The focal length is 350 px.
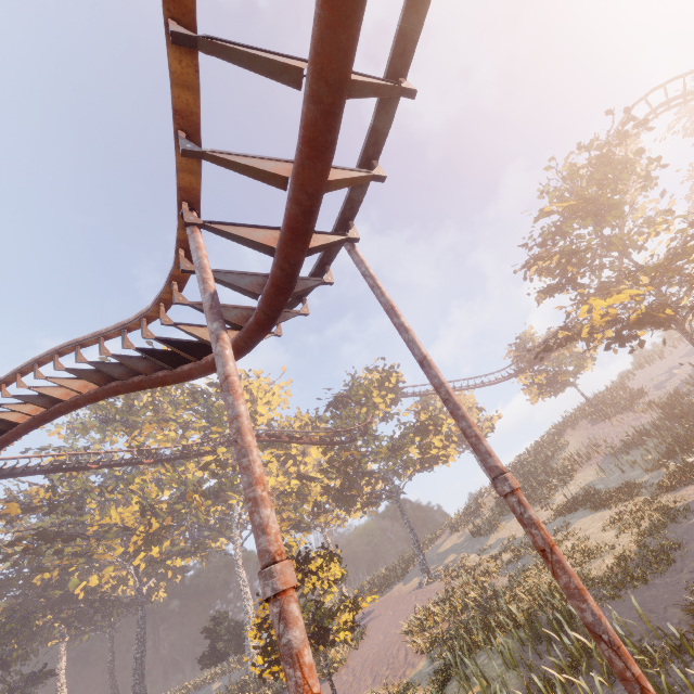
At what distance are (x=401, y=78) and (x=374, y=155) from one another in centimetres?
82

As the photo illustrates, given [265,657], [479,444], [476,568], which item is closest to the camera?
[479,444]

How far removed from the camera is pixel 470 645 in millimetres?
14430

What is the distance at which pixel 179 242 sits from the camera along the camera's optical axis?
14.8ft

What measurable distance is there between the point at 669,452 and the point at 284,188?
25.9 m

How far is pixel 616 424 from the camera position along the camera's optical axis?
32.7 m

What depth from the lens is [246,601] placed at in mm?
36625

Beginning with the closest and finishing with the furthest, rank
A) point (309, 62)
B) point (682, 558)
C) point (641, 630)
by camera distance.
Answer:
point (309, 62), point (641, 630), point (682, 558)

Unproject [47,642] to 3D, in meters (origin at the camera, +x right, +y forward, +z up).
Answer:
(-40.80, 47.22, -40.21)

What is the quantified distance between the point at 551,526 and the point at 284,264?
2723 cm

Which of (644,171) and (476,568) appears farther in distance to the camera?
(476,568)

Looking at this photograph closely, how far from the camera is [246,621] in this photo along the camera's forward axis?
3538cm

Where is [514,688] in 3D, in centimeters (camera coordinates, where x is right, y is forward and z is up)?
(508, 1053, -1035)

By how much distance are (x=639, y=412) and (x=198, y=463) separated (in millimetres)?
44823

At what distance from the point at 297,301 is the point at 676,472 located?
2174 cm

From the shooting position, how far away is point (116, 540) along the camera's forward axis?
119 ft

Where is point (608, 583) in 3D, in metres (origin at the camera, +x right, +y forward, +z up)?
(9.68, 12.82, -8.75)

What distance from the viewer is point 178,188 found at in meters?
3.90

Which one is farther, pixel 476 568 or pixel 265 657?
pixel 476 568

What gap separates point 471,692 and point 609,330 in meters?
18.4

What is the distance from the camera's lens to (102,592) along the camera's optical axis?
44.6 meters

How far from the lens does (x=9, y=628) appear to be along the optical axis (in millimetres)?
33469

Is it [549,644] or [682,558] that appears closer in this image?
[549,644]
